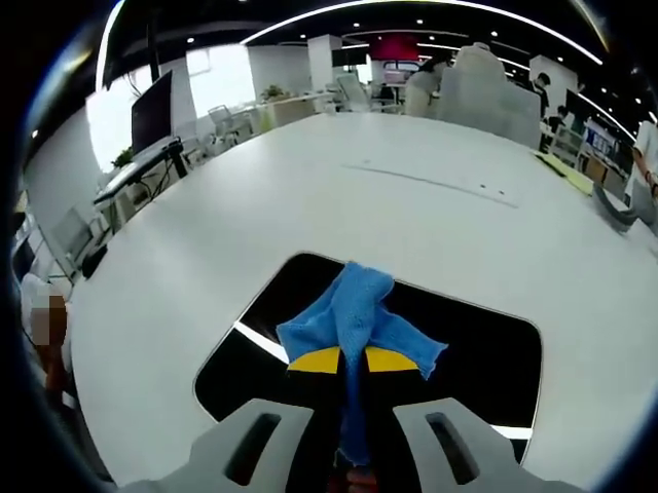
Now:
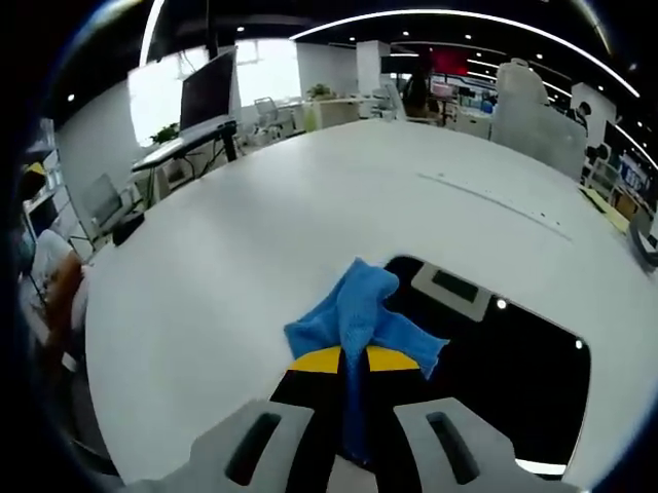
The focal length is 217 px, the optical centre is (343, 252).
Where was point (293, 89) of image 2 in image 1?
[247, 94]
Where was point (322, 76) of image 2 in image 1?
[275, 77]
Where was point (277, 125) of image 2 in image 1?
[233, 132]
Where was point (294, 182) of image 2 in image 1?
[226, 193]
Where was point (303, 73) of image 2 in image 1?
[256, 76]
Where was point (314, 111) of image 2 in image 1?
[268, 113]
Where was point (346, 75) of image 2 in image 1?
[299, 73]
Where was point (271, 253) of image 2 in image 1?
[199, 265]
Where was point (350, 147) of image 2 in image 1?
[284, 148]
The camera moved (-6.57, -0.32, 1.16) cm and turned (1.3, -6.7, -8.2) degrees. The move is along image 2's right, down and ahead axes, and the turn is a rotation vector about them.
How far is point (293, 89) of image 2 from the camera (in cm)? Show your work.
Match in image 1: (247, 94)
Lens distortion: too large to triangulate
Depth by eye ≈ 392.5 cm
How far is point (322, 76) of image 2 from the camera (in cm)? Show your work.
Match in image 1: (275, 77)
Lens distortion: too large to triangulate
Depth by eye ≈ 418.7 cm
